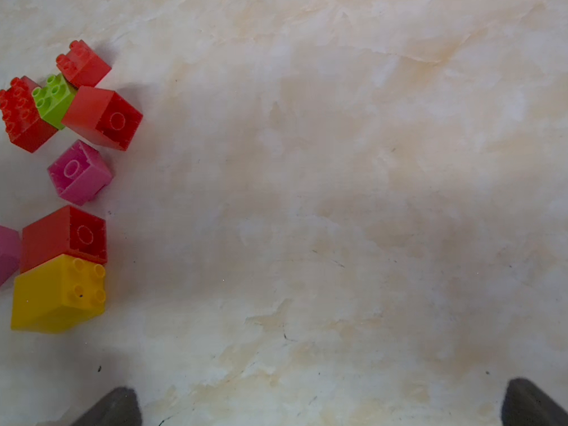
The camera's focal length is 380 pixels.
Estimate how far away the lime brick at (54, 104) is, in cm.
30.2
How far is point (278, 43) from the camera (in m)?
0.30
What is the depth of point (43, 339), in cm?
25.9
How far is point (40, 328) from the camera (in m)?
0.24
